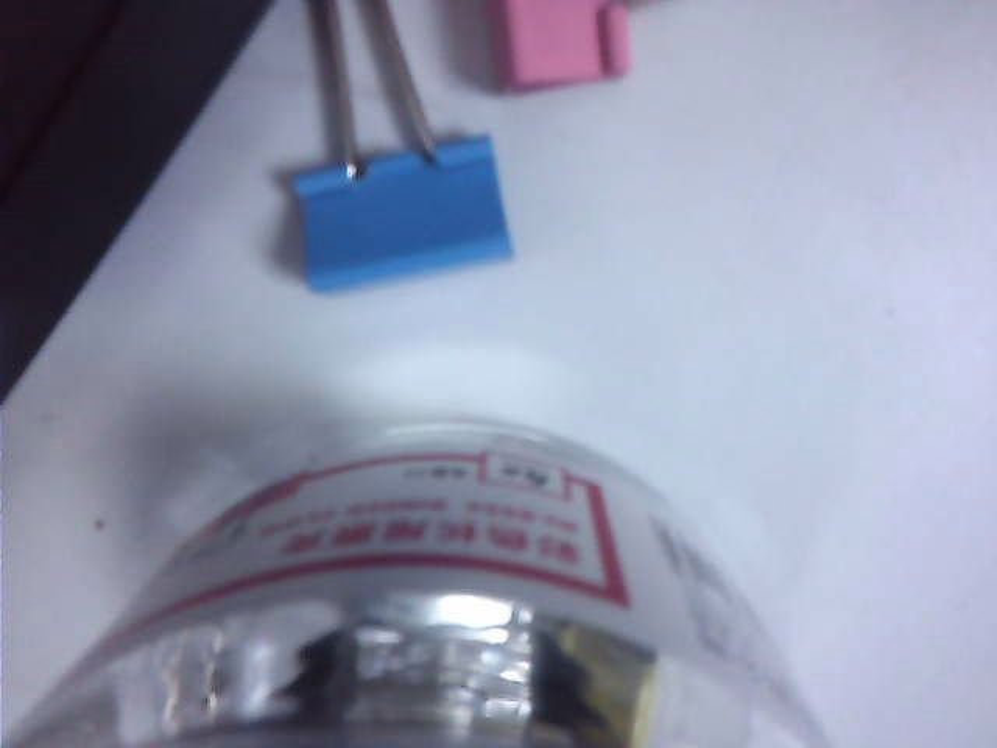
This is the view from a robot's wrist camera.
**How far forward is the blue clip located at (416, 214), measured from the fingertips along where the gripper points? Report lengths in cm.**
2.0 cm or so.

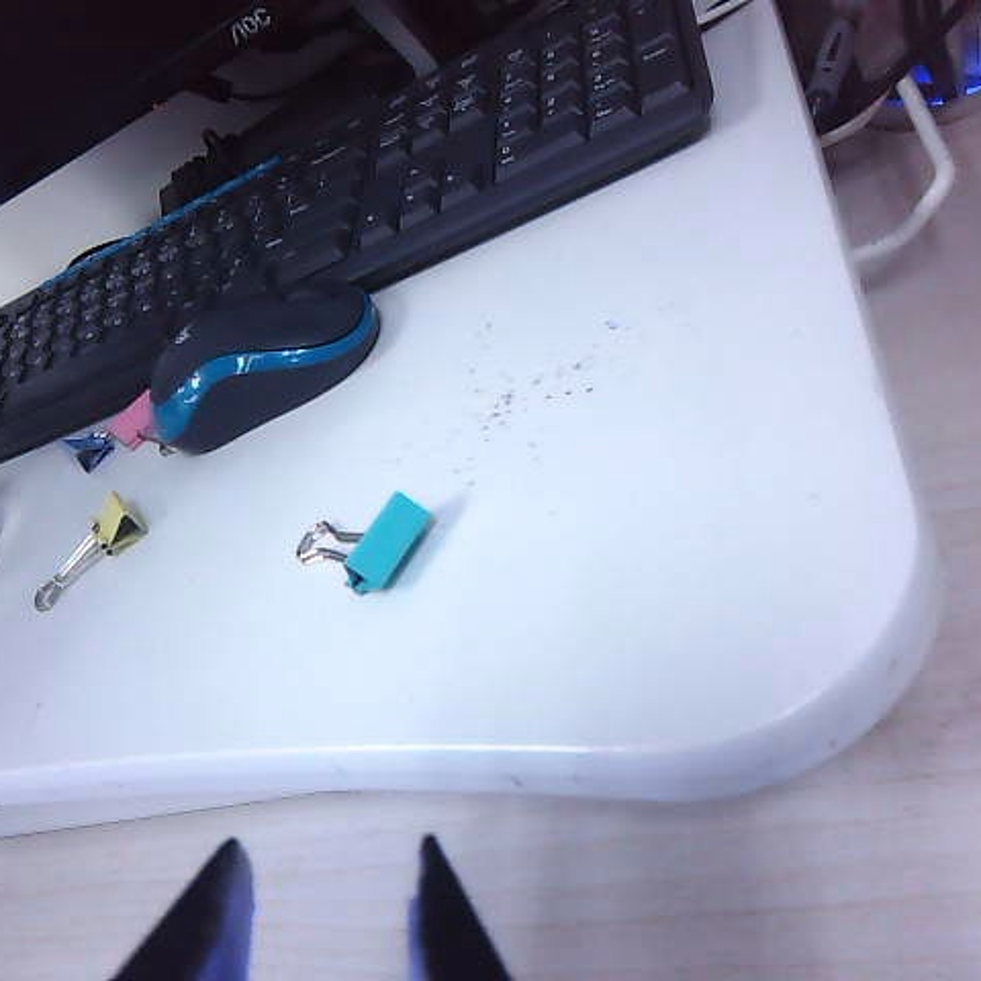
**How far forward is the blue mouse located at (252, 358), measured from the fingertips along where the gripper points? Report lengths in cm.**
25.0 cm or so.

